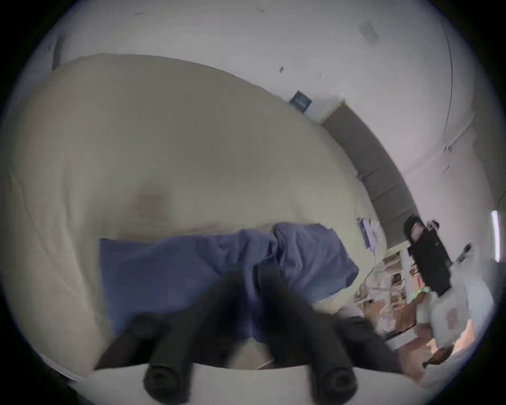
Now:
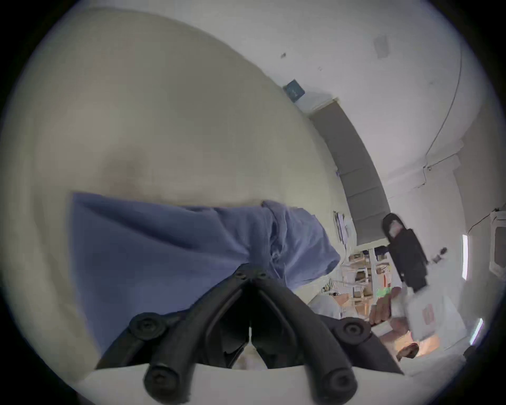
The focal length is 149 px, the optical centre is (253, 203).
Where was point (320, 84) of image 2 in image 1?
[324, 89]
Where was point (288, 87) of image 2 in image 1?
[294, 99]
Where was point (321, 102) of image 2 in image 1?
[329, 106]
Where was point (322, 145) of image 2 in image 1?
[338, 151]
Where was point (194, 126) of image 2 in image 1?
[201, 165]
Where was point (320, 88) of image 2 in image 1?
[325, 93]
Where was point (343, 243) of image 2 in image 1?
[371, 250]
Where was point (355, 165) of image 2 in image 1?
[375, 165]
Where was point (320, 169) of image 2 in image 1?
[338, 177]
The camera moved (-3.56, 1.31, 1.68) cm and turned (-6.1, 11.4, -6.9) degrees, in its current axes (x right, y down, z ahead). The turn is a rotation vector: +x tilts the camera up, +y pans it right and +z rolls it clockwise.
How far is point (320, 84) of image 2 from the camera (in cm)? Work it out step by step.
Match in image 1: (324, 89)
Lens distortion: too large to triangulate
Depth: about 87.3 cm
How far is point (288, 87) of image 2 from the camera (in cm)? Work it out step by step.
Match in image 1: (294, 99)
Lens distortion: too large to triangulate
Depth: about 90.7 cm
